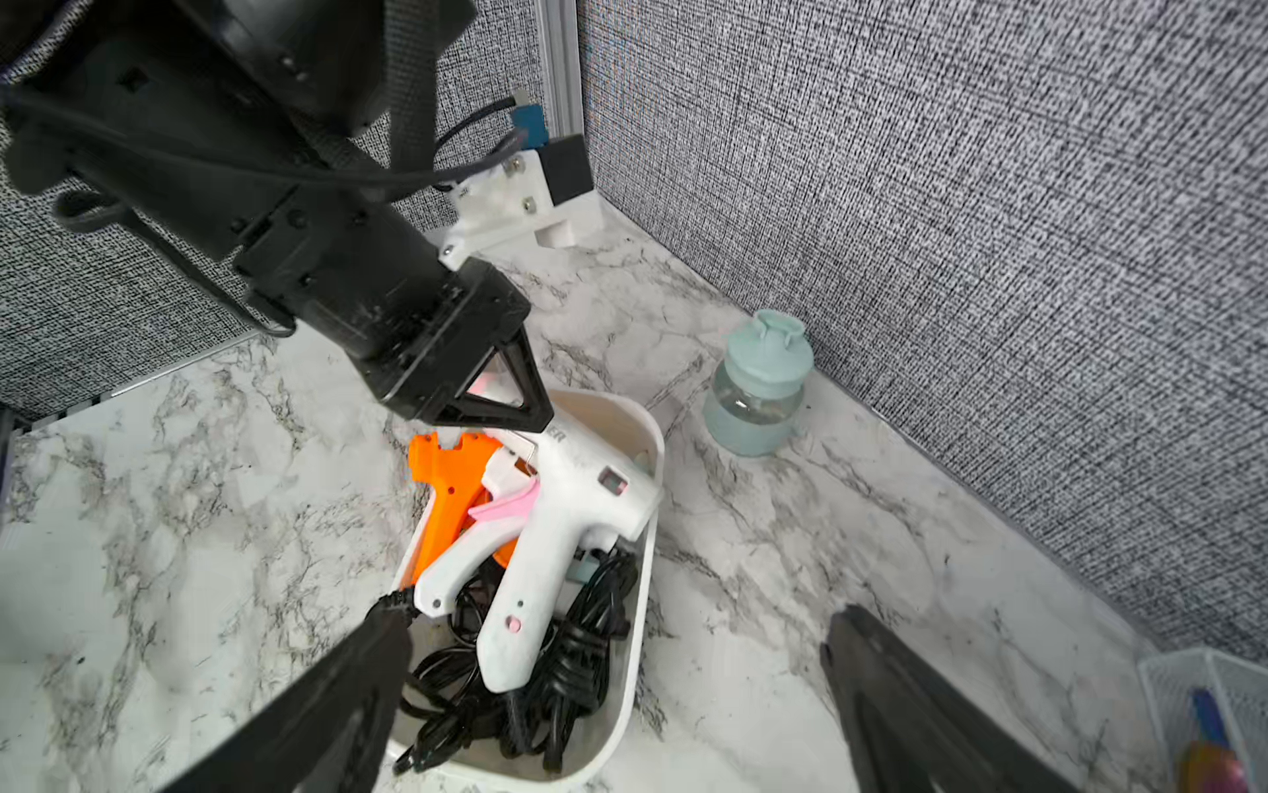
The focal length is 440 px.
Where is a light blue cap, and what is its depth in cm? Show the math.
Location: (768, 348)
Edge pixels: (745, 390), (793, 317)
Size in pixels = √((793 - 745)² + (390 - 317)²) = 87 px
Real size ≈ 7.1 cm
Depth = focal length · real size / size in pixels = 440 · 7.1 / 87 = 35.9 cm
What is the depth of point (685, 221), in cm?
59.7
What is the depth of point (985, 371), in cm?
37.5
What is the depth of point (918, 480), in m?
0.404
